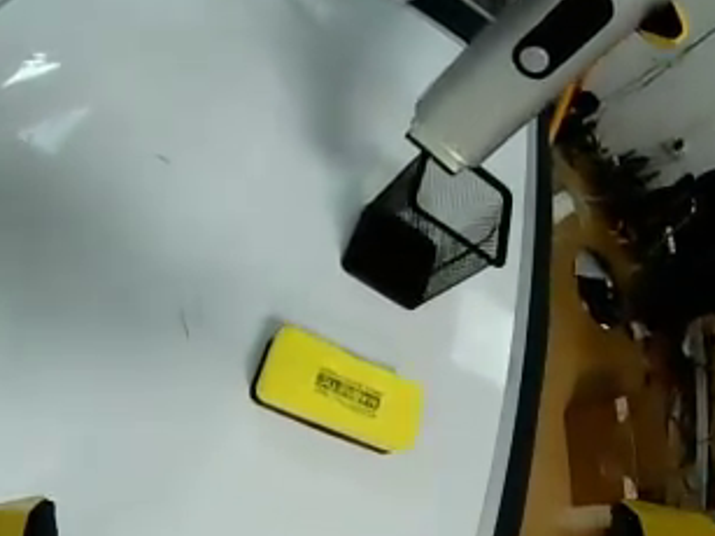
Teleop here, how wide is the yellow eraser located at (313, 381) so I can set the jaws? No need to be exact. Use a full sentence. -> The real width of the yellow eraser located at (313, 381) is roughly 5 centimetres.
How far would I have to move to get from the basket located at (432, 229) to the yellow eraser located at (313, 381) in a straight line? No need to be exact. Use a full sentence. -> The Euclidean distance from the basket located at (432, 229) to the yellow eraser located at (313, 381) measures 12 centimetres.
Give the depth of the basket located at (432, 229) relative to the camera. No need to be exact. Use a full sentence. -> The range from the camera to the basket located at (432, 229) is 31 centimetres.
